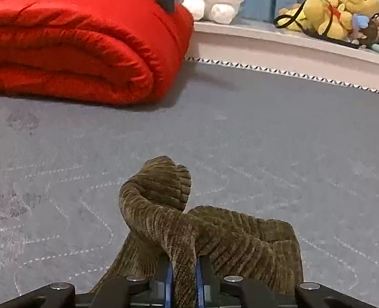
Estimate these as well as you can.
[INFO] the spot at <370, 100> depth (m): 0.974
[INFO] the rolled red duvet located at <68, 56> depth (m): 0.686
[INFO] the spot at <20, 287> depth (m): 0.272
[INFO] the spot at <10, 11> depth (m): 0.647
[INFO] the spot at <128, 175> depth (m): 0.471
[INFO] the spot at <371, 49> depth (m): 1.199
